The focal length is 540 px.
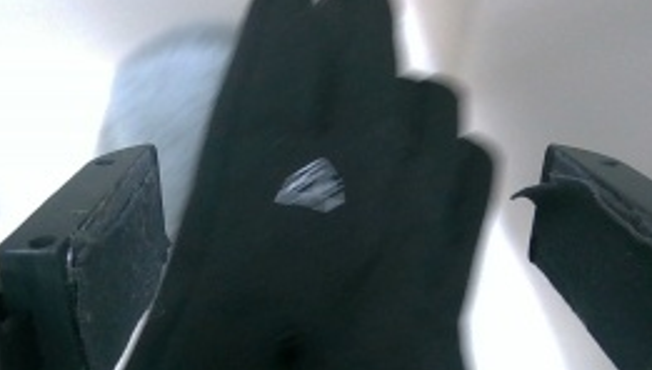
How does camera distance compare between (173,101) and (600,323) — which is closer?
(600,323)

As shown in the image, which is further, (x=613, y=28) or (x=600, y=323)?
(x=613, y=28)

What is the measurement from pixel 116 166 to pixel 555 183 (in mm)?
79

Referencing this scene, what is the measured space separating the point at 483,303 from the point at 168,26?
0.593 feet

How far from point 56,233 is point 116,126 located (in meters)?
0.169

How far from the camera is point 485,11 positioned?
23.3 cm

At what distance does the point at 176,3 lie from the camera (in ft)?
0.742

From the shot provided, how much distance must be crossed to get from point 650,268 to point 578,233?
0.017 m

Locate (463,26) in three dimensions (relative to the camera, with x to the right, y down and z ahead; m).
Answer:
(0.063, -0.073, 0.250)

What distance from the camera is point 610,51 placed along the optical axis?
17.8 centimetres

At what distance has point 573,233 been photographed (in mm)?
95

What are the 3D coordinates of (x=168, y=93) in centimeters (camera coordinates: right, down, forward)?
(-6.8, -3.9, 23.2)

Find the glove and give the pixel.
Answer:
(323, 266)

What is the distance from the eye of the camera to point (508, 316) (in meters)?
0.230

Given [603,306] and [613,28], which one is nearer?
[603,306]

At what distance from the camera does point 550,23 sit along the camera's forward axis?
0.201 m

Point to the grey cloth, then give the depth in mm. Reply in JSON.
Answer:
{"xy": [146, 88], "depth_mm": 234}

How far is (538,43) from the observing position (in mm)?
210

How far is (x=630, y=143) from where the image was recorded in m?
0.180
